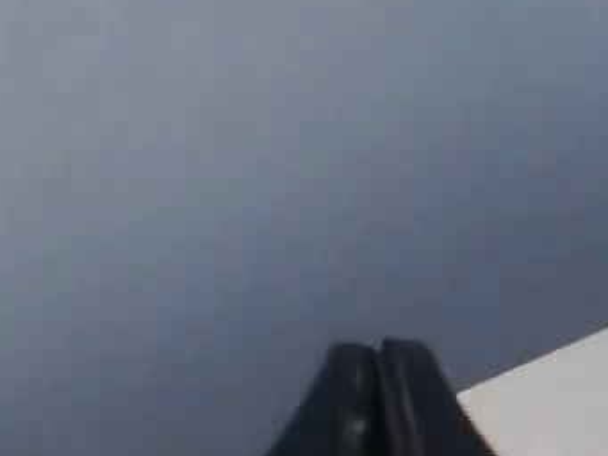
What's the range from the camera to pixel (x=407, y=29)? Reply in plain English. The estimated depth of pixel (x=407, y=29) from the camera is 77.0 centimetres.
Work out how far pixel (x=32, y=9) is from the camera's viewpoint. Reply in plain English. The distance between the lens and pixel (x=32, y=9) is 73.0 centimetres.
Depth to pixel (x=526, y=139), please. Reply in plain English. The z-distance from the camera to pixel (x=526, y=139) is 81.3 centimetres.
Camera distance of pixel (x=0, y=350)? Reply in plain English. Along the camera's viewing axis, pixel (x=0, y=350) is 80.4 centimetres out.
From where this photo was taken, how far away is pixel (x=332, y=317)? Reply in plain English. The range from the camera to pixel (x=332, y=317) is 83.9 centimetres.
